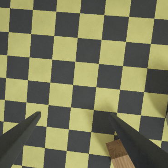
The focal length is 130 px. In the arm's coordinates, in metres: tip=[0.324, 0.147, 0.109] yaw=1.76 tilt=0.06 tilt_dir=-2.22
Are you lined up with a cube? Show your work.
Cube: at (119, 155)
Spot straight below the gripper: (77, 96)
Gap right in the image ≈ 0.079 m
Gap up in the image ≈ -0.094 m
Image right, in the arm's axes = (cos(yaw), sin(yaw)) = (cos(1.76), sin(1.76)) = (-0.188, 0.982)
Image up, in the arm's axes = (-sin(yaw), cos(yaw)) = (-0.982, -0.188)
Move = gap right · image right + gap up · image up = 0.079 · (-0.188, 0.982) + (-0.094) · (-0.982, -0.188) = (0.077, 0.095) m
Goal = tip + move = (0.324, 0.147) + (0.077, 0.095) = (0.401, 0.242) m
Distance to move = √(0.077² + 0.095²) = 0.122 m
Lined up (within 0.02 m)? 0.122 ≥ 0.02, so no
